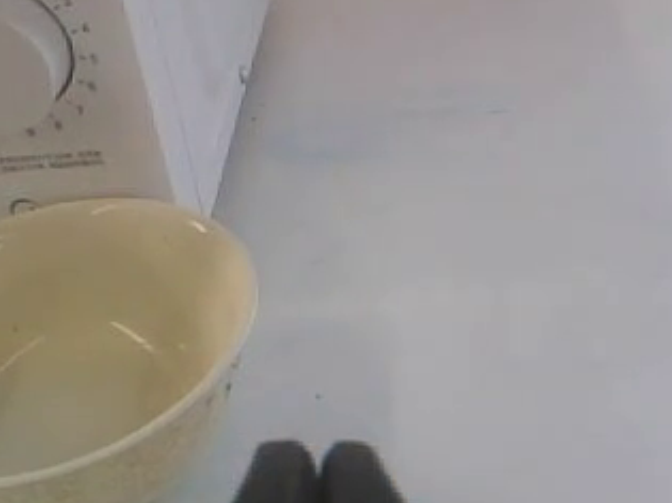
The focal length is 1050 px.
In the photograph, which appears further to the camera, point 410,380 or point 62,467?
point 410,380

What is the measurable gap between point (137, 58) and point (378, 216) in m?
0.136

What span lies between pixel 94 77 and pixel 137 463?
0.134 metres

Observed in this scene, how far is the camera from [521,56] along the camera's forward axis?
533 mm

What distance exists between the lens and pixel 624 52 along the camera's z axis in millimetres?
523

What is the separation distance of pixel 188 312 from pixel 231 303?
0.038 meters

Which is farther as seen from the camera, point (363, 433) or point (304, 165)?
point (304, 165)

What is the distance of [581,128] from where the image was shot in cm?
47.0

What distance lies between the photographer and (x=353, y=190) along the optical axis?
17.65 inches

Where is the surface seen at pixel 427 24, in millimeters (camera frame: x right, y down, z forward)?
(50, -124, 576)

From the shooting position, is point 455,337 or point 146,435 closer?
point 146,435

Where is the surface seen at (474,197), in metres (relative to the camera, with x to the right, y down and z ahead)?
(0.057, -0.022, 0.435)

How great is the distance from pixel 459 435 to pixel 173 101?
153 millimetres

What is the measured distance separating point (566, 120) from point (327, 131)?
0.108m

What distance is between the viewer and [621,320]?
364 mm

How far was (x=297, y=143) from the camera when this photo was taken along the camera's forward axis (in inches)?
19.15

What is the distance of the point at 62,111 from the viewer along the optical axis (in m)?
0.346

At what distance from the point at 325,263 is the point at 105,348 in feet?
0.298

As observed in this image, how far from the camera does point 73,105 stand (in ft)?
1.128

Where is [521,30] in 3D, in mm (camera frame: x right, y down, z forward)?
(97, -116, 556)

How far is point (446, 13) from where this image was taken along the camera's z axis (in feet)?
1.915
